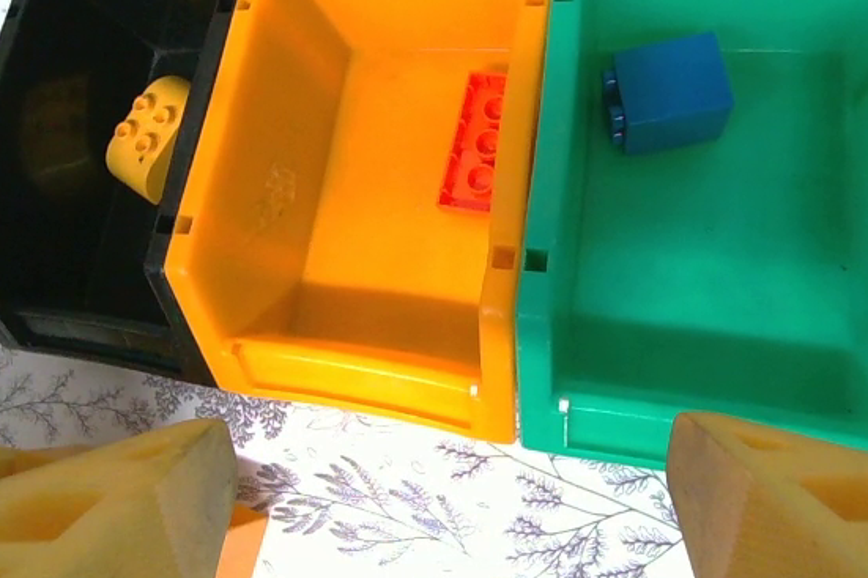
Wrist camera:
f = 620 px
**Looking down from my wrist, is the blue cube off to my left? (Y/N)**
N

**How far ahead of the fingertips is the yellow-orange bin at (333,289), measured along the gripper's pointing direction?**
about 16.4 centimetres

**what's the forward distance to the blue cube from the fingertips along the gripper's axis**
about 15.3 centimetres

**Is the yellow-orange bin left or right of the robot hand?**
left

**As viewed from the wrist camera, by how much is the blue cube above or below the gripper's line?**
1.4 centimetres up

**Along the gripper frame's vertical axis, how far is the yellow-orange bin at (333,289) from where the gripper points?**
7.6 centimetres down

